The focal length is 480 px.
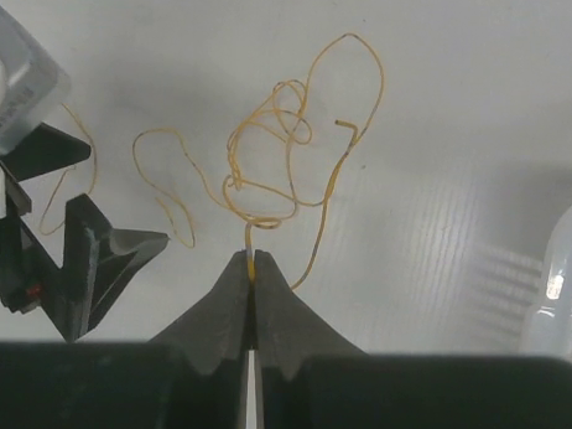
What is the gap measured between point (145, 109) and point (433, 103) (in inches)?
8.44

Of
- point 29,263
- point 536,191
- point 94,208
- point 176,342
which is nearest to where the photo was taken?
point 176,342

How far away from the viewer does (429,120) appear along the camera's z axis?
33.0 centimetres

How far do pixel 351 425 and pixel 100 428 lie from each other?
16 mm

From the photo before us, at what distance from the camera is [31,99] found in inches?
6.71

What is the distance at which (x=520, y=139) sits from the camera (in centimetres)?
31.8

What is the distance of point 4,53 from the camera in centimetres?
15.6

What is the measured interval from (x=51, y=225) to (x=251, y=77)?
0.681 feet

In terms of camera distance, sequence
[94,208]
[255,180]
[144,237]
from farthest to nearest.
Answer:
[255,180]
[144,237]
[94,208]

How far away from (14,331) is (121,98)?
0.728ft

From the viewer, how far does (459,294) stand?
0.327 m

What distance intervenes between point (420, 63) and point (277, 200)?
135 millimetres

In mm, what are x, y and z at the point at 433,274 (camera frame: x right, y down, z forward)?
(99, 40, 331)

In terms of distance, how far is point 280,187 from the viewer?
0.352 metres

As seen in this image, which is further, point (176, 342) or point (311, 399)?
point (176, 342)

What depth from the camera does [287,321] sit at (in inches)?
3.58

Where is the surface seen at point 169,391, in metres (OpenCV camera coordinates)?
(-0.008, 0.012, 0.033)

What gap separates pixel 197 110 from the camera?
0.365 meters

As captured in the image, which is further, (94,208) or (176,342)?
(94,208)

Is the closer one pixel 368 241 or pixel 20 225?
pixel 20 225

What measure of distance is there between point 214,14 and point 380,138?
15.7 centimetres

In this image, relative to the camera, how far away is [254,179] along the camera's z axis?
1.167 ft

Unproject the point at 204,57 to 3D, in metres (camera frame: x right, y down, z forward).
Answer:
(-0.062, -0.119, 0.363)
